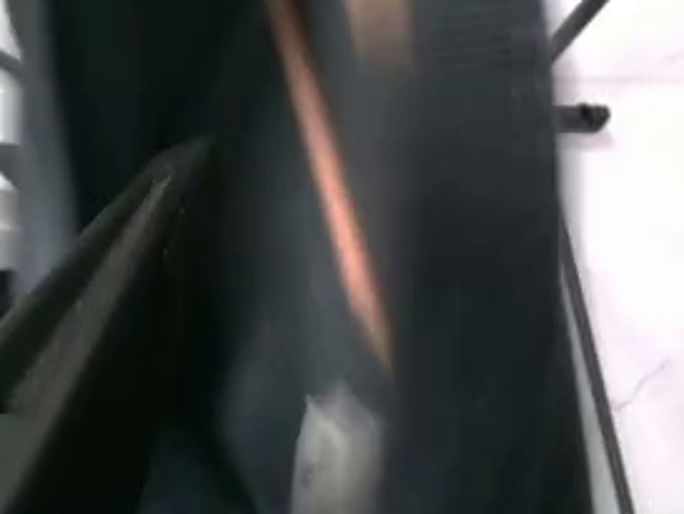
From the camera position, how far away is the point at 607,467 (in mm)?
1102

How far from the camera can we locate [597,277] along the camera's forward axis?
1.178 meters

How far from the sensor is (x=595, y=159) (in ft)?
4.056

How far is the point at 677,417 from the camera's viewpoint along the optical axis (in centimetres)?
114.5

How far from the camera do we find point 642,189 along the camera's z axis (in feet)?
4.060

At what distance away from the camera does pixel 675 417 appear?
1144mm
